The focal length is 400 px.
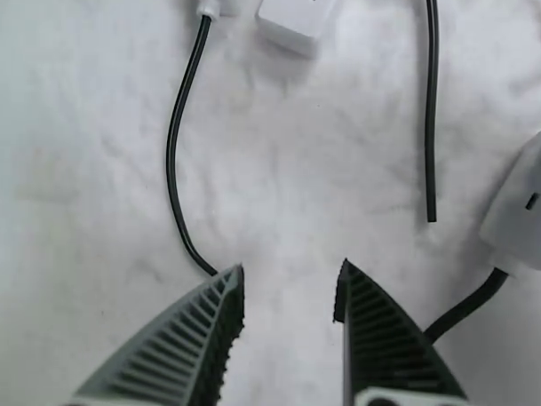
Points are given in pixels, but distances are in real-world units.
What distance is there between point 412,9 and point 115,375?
179 millimetres

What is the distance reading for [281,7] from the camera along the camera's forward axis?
164mm

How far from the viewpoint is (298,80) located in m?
0.182

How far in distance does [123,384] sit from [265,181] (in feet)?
0.373

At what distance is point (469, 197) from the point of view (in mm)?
166

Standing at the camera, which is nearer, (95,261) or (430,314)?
(430,314)

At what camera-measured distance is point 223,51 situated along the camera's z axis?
189 millimetres

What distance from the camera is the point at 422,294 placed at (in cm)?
16.5

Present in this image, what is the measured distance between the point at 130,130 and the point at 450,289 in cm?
16.0

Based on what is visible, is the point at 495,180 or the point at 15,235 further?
the point at 15,235

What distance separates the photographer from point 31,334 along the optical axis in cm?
19.2

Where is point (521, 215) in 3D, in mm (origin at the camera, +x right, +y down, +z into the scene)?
(90, 4, 146)

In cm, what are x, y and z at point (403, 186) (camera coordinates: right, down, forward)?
(5.6, -0.7, 17.1)

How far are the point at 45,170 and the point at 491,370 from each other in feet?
0.717

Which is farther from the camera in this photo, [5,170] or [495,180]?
[5,170]

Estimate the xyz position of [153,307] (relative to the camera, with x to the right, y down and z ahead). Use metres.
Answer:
(-0.054, 0.048, 0.183)

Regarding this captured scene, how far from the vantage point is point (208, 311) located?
10.4cm

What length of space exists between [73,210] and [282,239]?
0.103 metres

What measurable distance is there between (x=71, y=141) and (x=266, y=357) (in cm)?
13.9

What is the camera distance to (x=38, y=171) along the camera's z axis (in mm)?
199

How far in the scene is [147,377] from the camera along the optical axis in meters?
0.081
